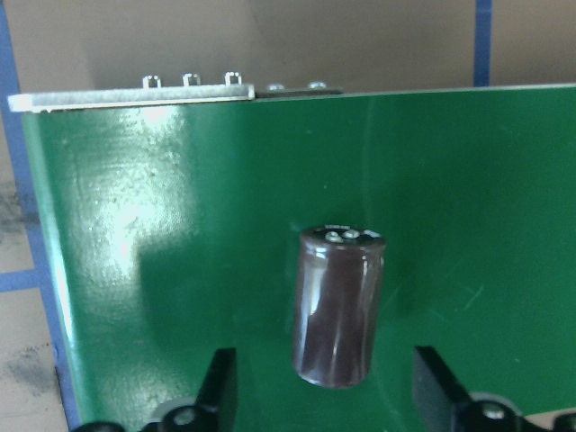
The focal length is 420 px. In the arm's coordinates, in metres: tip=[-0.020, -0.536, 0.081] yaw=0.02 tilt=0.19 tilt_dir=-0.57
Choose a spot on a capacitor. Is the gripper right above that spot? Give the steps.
Capacitor: pixel (340, 263)
Where the gripper would land: (322, 367)
Gap right in the picture ~ 0.001 m
Gap up in the picture ~ 0.048 m
Picture right, in the arm's axes = (cos(yaw), sin(yaw)) = (cos(0.02), sin(0.02)) = (1.000, 0.020)
Picture up, in the arm's axes = (-sin(yaw), cos(yaw)) = (-0.020, 1.000)
Move = gap right * picture right + gap up * picture up = 0.001 * (1.000, 0.020) + 0.048 * (-0.020, 1.000) = (0.000, 0.048) m
New position = tip + move = (-0.020, -0.536) + (0.000, 0.048) = (-0.020, -0.488) m
Length of the move = sqrt(0.000**2 + 0.048**2) = 0.048 m
Lined up (within 0.02 m)? 0.048 >= 0.02, so no
